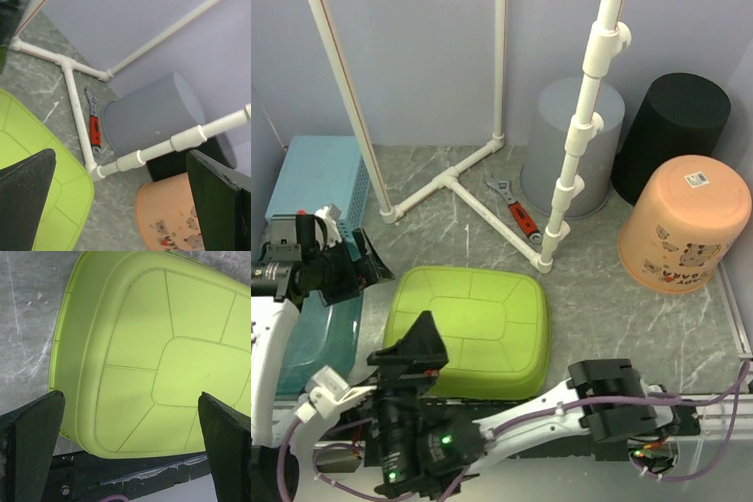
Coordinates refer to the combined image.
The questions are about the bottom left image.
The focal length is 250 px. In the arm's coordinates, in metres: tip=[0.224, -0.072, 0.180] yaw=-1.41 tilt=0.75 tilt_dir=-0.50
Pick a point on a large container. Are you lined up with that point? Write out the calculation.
Large container: at (173, 355)
Going straight down, the gripper lands at: (75, 351)
Error right in the image ≈ 0.103 m
Error up in the image ≈ -0.011 m
Image right, in the arm's axes = (cos(yaw), sin(yaw)) = (cos(-1.41), sin(-1.41)) = (0.160, -0.987)
Image up, in the arm's axes = (-sin(yaw), cos(yaw)) = (0.987, 0.160)
Move = error right · image right + error up · image up = 0.103 · (0.160, -0.987) + (-0.011) · (0.987, 0.160) = (0.006, -0.103) m
Target = tip + move = (0.224, -0.072) + (0.006, -0.103) = (0.230, -0.175) m
Distance to move = √(0.006² + (-0.103)²) = 0.103 m
Lined up (within 0.02 m)? 0.103 ≥ 0.02, so no
